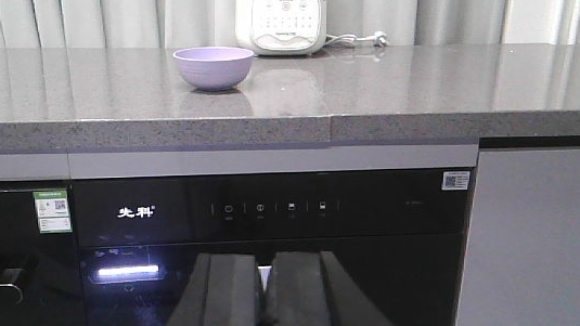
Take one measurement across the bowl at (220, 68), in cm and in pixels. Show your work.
Physical span ≈ 11.4 cm
Edges: (178, 68), (248, 68)
Apparent span = 248 − 178 = 70 px
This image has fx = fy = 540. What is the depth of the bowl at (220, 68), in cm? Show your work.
Distance = focal length × physical span / apparent span = 540 × 11.4 / 70 = 87.9 cm
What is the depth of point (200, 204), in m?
0.799
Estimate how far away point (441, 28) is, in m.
1.376
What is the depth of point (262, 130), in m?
0.752
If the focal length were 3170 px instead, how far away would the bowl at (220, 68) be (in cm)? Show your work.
Distance = focal length × physical span / apparent span = 3170 × 11.4 / 70 = 516.3 cm
